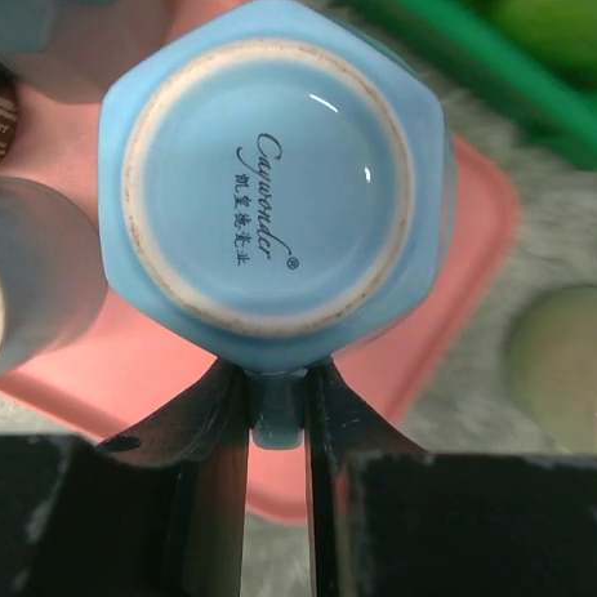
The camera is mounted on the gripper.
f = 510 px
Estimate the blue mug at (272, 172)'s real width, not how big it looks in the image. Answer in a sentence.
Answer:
Measured across, the blue mug at (272, 172) comes to 61 mm.
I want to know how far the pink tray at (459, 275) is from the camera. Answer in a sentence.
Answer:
The distance between the lens and the pink tray at (459, 275) is 274 mm.
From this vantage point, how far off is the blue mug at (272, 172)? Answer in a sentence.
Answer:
The distance from the camera to the blue mug at (272, 172) is 78 mm.
